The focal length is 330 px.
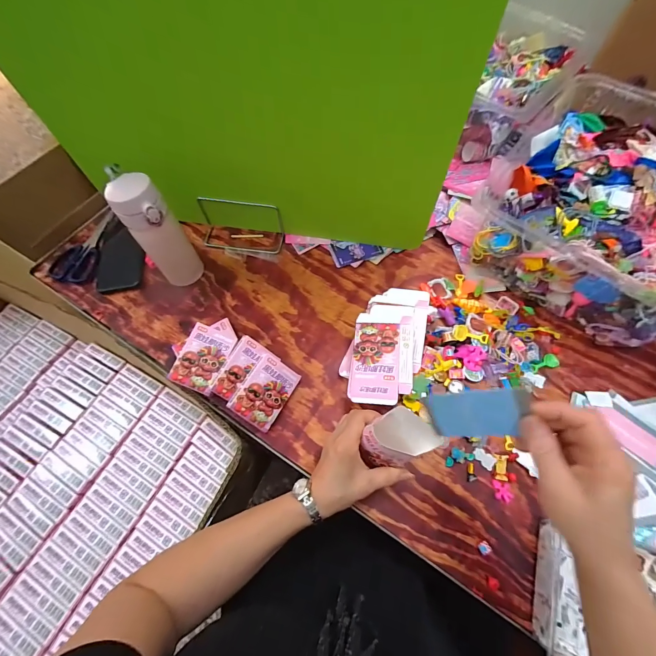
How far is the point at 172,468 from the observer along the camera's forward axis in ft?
1.656

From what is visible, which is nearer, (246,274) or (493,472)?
(493,472)

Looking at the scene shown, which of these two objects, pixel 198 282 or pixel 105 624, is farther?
pixel 198 282

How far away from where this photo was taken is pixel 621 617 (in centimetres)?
23.5

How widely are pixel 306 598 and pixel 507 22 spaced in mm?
1325

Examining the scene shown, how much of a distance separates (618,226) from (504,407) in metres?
0.370

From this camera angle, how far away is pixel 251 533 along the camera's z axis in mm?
353

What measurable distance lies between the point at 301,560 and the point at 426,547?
0.519 feet

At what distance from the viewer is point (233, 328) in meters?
0.538

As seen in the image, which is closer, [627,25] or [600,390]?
[600,390]

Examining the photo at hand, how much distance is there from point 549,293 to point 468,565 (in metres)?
0.413

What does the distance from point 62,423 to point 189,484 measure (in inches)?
9.96

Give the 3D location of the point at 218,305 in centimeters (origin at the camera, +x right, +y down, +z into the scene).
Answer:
(-19.1, -3.8, 56.6)

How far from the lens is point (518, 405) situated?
10.48 inches

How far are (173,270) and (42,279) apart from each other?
0.261 metres

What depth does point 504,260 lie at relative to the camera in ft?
1.769

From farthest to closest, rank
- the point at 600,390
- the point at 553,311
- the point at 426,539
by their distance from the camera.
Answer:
the point at 553,311
the point at 600,390
the point at 426,539

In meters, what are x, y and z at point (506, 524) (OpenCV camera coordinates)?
(0.229, 0.252, 0.417)

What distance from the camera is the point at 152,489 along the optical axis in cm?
49.1

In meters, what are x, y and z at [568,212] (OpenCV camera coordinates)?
(0.349, -0.168, 0.472)

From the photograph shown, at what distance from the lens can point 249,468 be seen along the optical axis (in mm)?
508

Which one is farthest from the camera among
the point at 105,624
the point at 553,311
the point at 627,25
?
the point at 627,25

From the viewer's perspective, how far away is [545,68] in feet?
2.191
